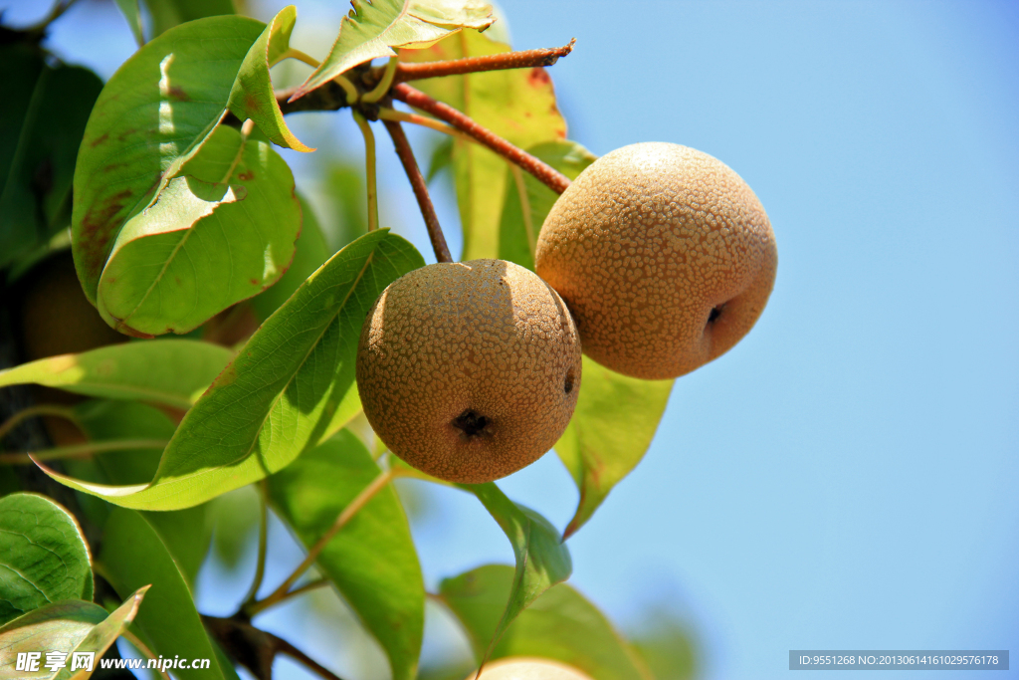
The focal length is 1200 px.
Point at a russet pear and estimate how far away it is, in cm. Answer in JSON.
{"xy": [660, 259], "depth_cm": 32.5}
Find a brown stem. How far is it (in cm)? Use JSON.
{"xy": [483, 62], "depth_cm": 34.6}
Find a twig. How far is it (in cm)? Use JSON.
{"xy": [482, 135], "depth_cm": 36.3}
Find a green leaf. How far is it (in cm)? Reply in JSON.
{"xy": [275, 385], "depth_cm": 31.9}
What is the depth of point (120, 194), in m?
0.312
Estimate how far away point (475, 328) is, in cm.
30.0
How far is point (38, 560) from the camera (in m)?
0.327
